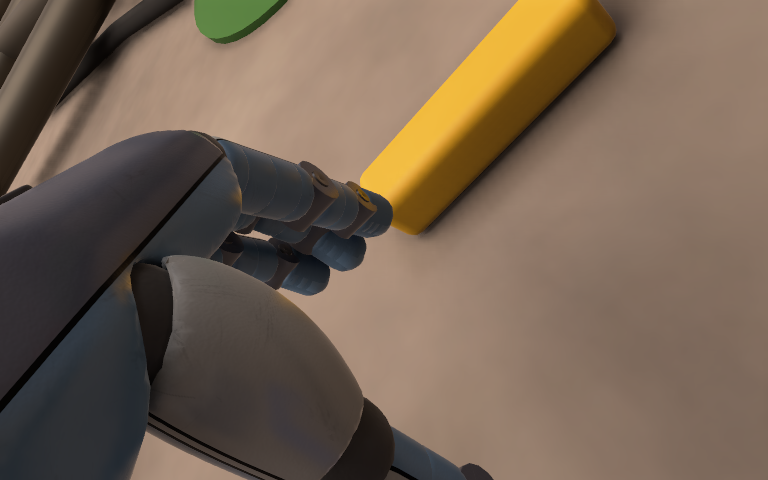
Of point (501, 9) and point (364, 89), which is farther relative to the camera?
point (364, 89)

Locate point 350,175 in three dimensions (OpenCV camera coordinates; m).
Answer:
(-0.017, -0.032, 0.299)

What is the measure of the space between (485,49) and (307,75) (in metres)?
0.171

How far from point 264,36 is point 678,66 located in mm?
308

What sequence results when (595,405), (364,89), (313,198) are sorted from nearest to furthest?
1. (313,198)
2. (595,405)
3. (364,89)

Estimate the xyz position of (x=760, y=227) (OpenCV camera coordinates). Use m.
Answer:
(0.101, -0.003, 0.161)

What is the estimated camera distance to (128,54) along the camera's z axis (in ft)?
2.189

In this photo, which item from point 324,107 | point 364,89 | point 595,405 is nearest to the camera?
point 595,405

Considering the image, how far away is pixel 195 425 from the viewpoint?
3.08 inches

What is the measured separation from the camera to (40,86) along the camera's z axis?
2.193 ft

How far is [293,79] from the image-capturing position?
1.232 feet

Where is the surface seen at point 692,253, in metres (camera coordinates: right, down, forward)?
(0.088, 0.004, 0.171)

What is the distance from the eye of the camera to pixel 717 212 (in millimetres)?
170

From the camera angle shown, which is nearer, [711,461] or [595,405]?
[711,461]

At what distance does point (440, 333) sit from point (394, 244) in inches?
1.98

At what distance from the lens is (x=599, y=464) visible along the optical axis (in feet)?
0.557

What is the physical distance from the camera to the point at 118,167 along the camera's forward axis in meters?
0.092

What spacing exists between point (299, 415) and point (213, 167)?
0.049 meters

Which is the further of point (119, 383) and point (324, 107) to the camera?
point (324, 107)

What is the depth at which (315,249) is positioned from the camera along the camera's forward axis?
0.605 feet

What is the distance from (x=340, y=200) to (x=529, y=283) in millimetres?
81

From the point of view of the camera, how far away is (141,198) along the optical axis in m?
0.088

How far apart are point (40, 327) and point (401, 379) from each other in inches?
7.10
